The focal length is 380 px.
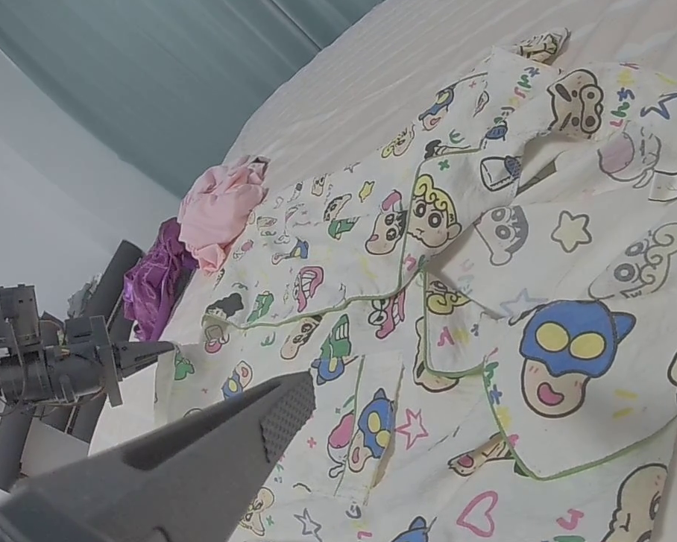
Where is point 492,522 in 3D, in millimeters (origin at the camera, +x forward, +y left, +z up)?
(145, -55, -109)

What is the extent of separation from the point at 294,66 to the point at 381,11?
78.3 cm

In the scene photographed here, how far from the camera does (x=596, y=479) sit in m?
0.117

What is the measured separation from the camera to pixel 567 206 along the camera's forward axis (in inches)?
7.13

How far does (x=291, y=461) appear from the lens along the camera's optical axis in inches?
11.41

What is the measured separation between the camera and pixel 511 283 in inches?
7.94

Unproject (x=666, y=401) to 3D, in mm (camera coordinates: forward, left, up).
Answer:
(109, -115, -57)

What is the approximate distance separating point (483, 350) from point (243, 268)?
432mm

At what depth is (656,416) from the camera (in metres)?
0.110

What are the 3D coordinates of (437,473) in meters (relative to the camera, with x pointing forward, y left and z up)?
(0.183, -0.042, -0.101)

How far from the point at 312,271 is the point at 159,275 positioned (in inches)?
22.79

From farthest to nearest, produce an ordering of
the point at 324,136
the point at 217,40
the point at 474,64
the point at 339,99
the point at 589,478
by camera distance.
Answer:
the point at 217,40 > the point at 339,99 > the point at 324,136 > the point at 474,64 > the point at 589,478

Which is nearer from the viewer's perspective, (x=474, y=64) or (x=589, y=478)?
(x=589, y=478)

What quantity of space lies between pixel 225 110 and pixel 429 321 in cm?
209.4

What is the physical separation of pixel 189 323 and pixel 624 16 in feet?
2.486

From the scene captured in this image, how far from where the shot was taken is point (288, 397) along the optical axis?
0.322 feet

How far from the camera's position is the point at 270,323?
428 millimetres

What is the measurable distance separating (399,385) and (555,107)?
19.4 centimetres

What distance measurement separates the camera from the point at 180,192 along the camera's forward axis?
268.9 centimetres

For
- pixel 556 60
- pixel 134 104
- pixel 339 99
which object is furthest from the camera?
pixel 134 104

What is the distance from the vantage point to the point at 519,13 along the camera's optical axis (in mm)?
346

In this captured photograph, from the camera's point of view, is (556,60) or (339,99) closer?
(556,60)

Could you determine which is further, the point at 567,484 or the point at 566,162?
the point at 566,162
